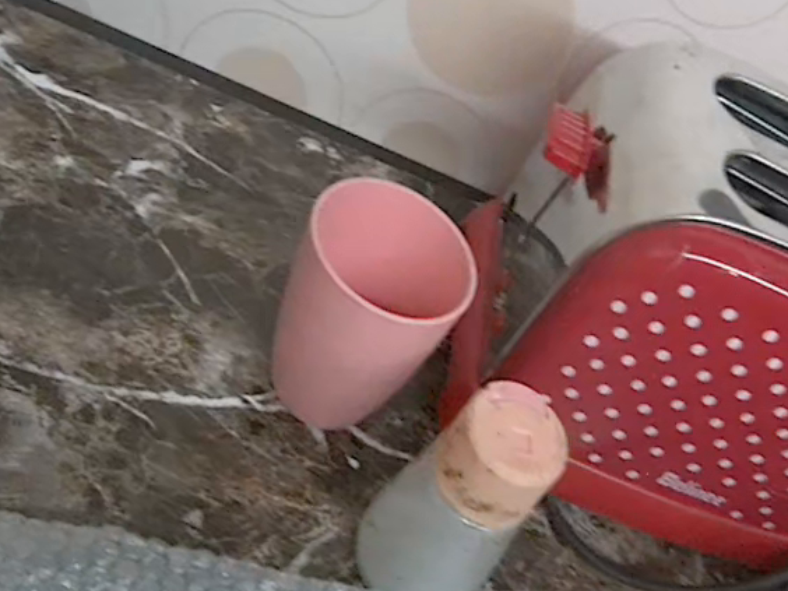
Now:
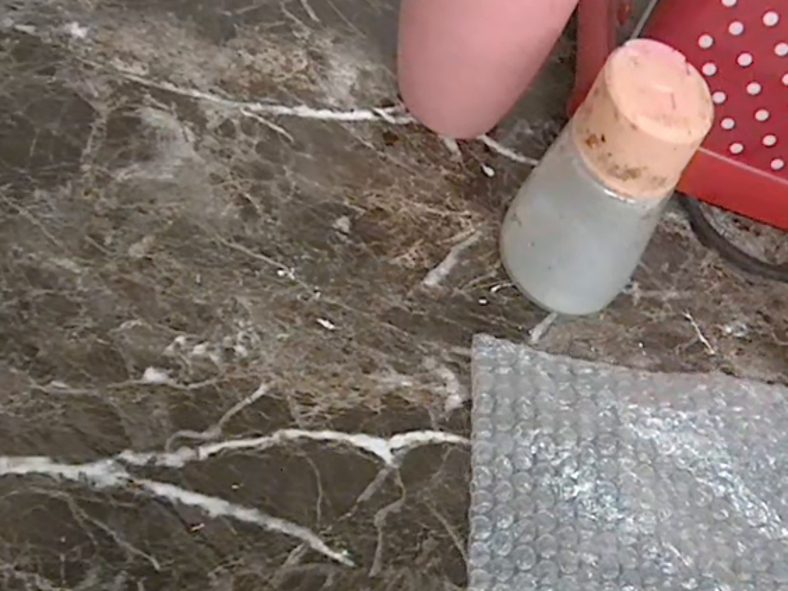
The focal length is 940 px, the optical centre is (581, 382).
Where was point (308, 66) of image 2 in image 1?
[181, 350]
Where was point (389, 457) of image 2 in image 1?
out of view
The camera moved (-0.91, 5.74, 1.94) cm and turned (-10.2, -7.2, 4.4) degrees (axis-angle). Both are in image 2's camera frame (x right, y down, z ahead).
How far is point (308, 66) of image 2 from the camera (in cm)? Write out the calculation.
Same point in image 1: (181, 350)
Lens distortion: small, but non-square pixels can throw off triangulation
Depth ≈ 44.9 cm
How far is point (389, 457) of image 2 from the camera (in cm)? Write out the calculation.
Same point in image 1: out of view, so can't triangulate
Depth ≈ 37.8 cm
